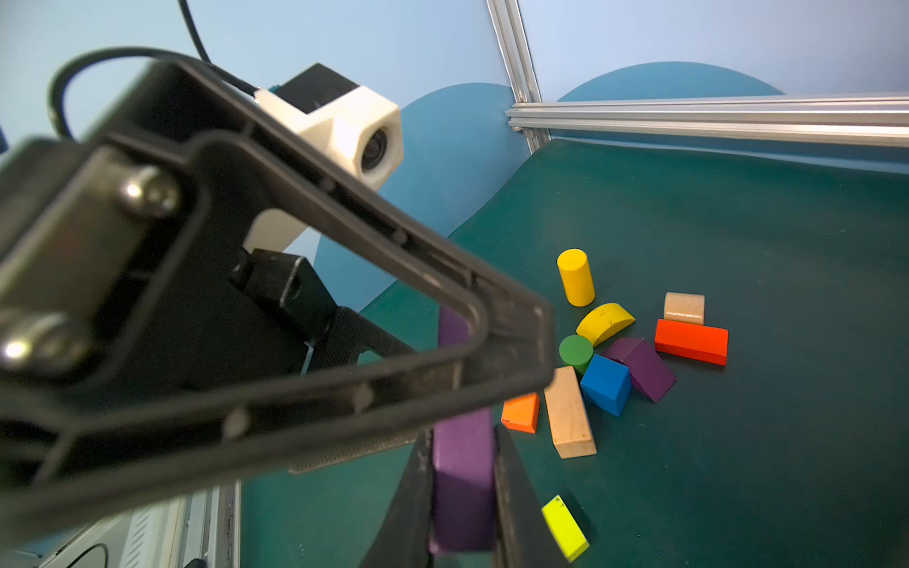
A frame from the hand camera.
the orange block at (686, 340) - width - 2.9 cm
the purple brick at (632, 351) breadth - 3.0 cm
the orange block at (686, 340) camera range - 27.8 cm
